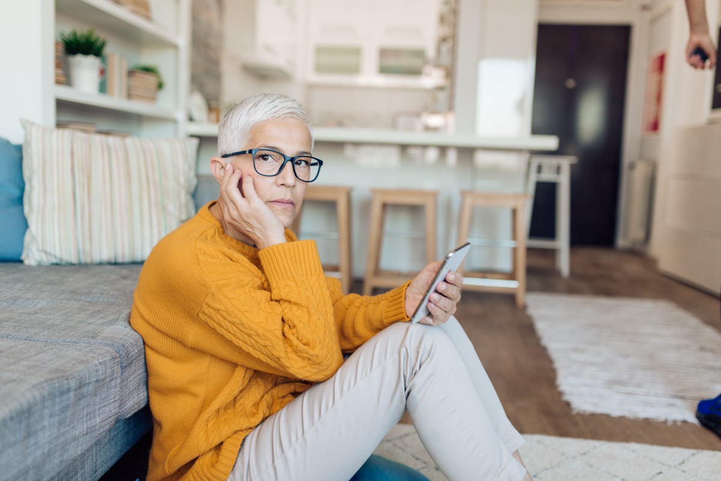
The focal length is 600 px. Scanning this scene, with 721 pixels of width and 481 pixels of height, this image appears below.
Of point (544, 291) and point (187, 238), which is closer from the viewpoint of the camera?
point (187, 238)

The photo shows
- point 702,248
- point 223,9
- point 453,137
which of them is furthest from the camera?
point 223,9

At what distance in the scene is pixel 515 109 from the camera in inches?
158

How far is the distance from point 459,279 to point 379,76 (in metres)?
5.44

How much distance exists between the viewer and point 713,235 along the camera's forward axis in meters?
3.90

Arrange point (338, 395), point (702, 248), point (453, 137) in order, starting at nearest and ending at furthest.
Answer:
1. point (338, 395)
2. point (453, 137)
3. point (702, 248)

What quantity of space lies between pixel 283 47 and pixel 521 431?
463cm

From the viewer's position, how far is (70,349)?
1.02m

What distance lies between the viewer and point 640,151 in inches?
248

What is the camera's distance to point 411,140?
10.9 ft

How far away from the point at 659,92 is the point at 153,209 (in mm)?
5402

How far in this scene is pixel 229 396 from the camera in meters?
1.03

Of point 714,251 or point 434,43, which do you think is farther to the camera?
point 434,43

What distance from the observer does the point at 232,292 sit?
0.95 meters

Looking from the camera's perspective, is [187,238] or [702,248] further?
[702,248]

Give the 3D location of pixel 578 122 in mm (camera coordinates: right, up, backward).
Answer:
(2311, 1243, -6301)

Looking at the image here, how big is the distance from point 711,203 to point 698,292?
60 centimetres

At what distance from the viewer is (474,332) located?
2.84 metres

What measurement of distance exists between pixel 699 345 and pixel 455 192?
1656 millimetres

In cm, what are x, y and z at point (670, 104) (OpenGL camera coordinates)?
(285, 125, -549)

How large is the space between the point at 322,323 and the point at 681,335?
2498mm

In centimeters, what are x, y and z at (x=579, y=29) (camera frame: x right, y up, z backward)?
(228, 219, -620)

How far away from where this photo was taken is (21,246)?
1.78 meters
